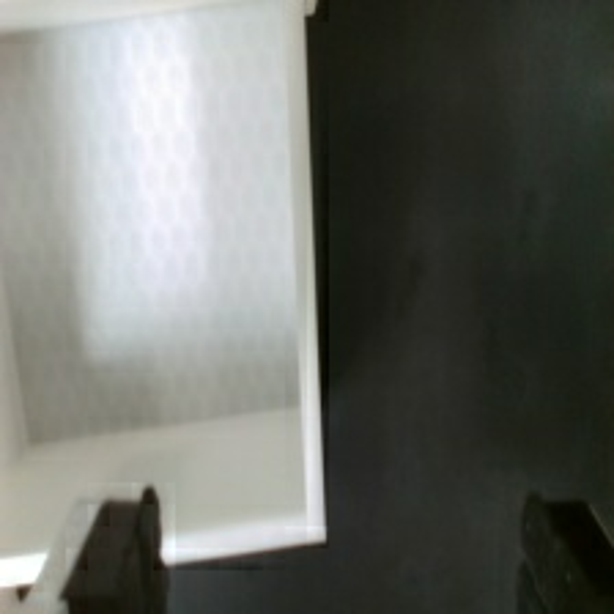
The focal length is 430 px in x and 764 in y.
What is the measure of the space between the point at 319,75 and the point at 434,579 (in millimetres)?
113

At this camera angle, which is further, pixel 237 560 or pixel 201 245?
pixel 237 560

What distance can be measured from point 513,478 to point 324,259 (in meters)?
0.084

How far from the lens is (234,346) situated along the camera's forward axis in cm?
14.7

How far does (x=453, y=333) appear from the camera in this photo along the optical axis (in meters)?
0.151

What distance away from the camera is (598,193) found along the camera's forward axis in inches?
5.70

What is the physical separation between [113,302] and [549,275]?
0.147 m

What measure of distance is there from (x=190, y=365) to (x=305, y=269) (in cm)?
6.2

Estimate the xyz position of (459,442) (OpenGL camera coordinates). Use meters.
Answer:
(0.054, -0.029, -0.157)

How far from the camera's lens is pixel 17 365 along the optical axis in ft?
0.476

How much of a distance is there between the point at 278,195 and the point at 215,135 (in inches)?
0.88

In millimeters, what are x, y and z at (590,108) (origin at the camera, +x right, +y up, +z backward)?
(90, 35, -140)

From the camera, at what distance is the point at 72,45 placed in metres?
0.131

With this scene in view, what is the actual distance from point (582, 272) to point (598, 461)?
4.3 centimetres

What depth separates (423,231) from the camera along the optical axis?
0.145 metres

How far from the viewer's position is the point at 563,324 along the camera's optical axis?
0.497 ft

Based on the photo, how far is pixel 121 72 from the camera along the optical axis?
13.3 centimetres

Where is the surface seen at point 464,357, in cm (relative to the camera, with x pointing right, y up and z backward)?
(5.4, -1.1, -15.2)

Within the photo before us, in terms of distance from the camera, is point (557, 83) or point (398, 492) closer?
point (557, 83)

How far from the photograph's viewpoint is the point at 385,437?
156mm
